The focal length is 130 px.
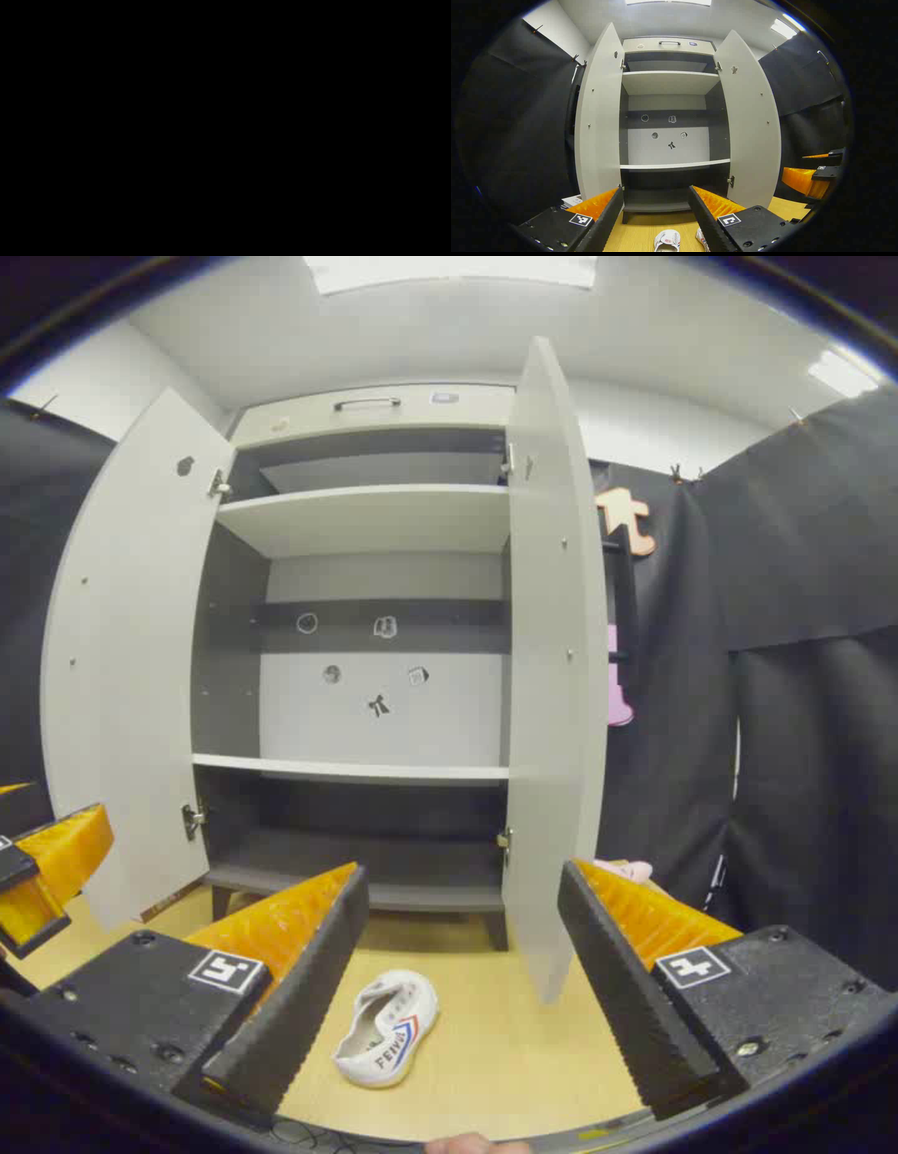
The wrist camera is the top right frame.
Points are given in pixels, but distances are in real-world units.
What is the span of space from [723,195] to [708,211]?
0.522 m

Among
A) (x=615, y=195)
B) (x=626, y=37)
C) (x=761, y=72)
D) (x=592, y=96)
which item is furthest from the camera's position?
(x=626, y=37)

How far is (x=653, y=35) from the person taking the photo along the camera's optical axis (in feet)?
1.876

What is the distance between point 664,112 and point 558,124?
69.2 centimetres

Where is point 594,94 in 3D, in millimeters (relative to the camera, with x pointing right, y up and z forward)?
(-177, 84, 242)

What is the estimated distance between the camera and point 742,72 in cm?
37.5

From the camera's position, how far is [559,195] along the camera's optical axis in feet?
1.534

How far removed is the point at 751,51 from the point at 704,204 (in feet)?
1.560

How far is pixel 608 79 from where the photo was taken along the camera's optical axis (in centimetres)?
33.2

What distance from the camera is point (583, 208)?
0.227 feet

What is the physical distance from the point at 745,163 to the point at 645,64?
71.8cm

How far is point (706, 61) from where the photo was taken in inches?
24.88

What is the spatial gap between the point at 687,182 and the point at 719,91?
0.559m

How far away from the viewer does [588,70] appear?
0.206 m

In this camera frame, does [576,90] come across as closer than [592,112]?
No

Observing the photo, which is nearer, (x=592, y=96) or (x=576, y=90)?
(x=592, y=96)

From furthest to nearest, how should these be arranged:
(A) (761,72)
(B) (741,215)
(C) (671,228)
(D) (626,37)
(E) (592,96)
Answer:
(D) (626,37), (C) (671,228), (A) (761,72), (E) (592,96), (B) (741,215)

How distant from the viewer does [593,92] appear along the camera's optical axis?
0.239 m

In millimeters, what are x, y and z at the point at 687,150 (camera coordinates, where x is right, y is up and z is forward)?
(70, -148, 703)

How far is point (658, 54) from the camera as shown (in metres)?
0.566

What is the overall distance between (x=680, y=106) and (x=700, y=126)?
170 millimetres

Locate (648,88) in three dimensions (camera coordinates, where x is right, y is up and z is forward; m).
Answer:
(-0.126, 0.224, 0.635)

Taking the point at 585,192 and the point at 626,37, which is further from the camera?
the point at 626,37
